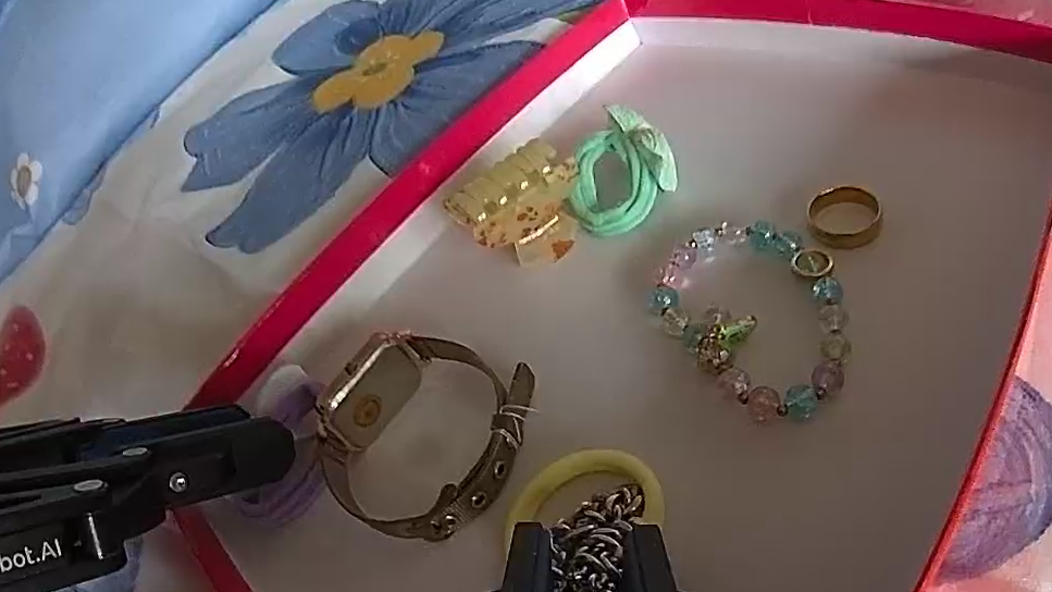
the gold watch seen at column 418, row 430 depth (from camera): 19.1 cm
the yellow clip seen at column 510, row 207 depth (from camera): 20.8 cm
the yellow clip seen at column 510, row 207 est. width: 4.0 cm
